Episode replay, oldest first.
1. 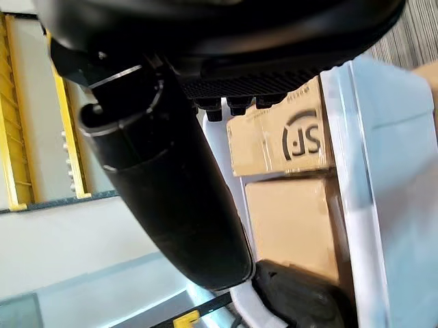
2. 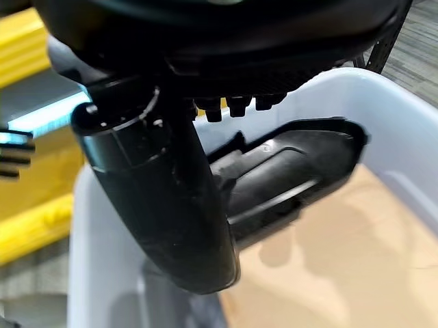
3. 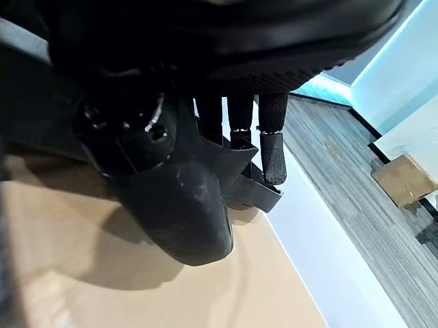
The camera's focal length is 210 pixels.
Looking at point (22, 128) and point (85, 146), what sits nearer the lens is point (85, 146).
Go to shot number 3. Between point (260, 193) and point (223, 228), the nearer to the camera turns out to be point (223, 228).
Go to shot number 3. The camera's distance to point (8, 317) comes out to 0.10 m.
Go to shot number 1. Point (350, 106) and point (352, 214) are 0.13 m apart.
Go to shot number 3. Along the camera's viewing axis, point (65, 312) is 0.10 m out.
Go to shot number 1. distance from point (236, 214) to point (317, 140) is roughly 0.30 m
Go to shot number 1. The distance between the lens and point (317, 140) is 0.33 m.
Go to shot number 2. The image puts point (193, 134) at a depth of 0.07 m.
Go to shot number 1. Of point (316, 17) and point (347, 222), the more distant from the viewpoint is point (347, 222).
